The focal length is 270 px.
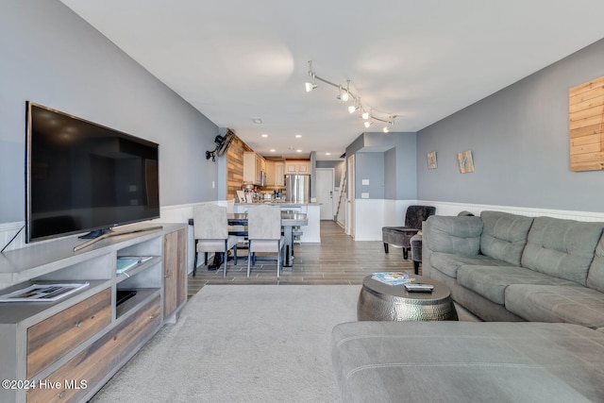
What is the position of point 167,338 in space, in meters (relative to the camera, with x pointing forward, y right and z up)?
(2.05, -1.02, -1.04)

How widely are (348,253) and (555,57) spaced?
3.69 metres

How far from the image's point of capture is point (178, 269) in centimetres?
237

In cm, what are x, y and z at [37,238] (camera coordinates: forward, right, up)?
(126, -124, -17)

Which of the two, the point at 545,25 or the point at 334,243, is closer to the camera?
the point at 545,25

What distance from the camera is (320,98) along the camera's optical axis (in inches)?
142

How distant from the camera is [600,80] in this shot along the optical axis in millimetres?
2223

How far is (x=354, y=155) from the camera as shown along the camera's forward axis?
657cm

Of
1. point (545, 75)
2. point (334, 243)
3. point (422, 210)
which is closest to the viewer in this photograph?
point (545, 75)

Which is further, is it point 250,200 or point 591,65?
point 250,200

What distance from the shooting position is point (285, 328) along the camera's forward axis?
221 cm

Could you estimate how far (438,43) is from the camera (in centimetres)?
231

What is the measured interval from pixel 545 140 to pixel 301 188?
6.16 meters

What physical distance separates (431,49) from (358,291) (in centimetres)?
252

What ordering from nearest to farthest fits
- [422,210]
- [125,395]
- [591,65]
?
[125,395], [591,65], [422,210]

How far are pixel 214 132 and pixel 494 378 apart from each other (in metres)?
4.99

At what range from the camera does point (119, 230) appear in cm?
209

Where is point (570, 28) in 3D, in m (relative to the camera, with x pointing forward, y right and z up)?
(2.08, 2.07, 1.33)

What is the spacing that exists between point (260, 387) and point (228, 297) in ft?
4.79

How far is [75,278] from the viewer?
1.49 m

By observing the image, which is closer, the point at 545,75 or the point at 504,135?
the point at 545,75

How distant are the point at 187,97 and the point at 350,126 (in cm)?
290

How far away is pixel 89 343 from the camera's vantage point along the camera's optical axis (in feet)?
4.40
